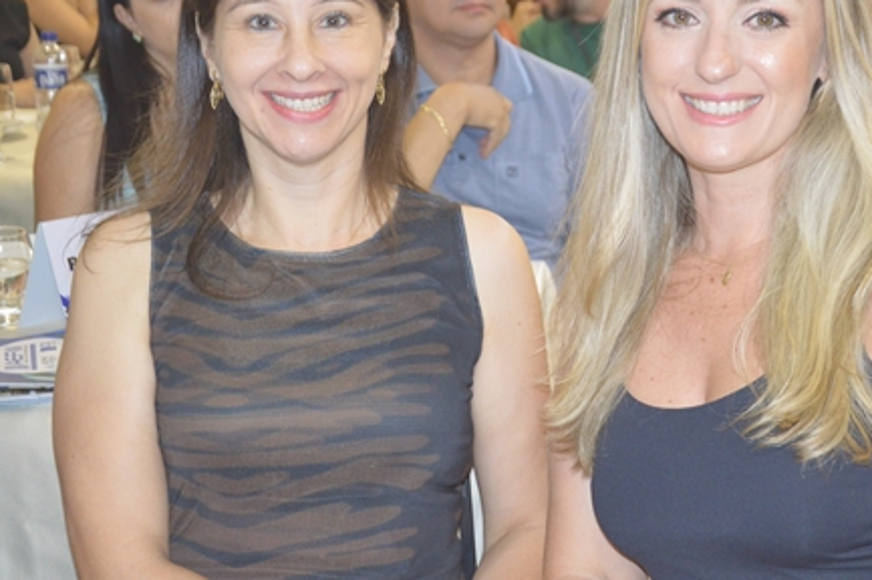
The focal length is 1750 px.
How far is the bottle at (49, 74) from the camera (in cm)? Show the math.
Edges: (42, 32), (42, 126)
Real size: about 19.7 cm
Size in pixels = 126 - 32 = 94 px
Depth = focal length * real size / size in pixels = 1750 * 19.7 / 94 = 366.8 cm
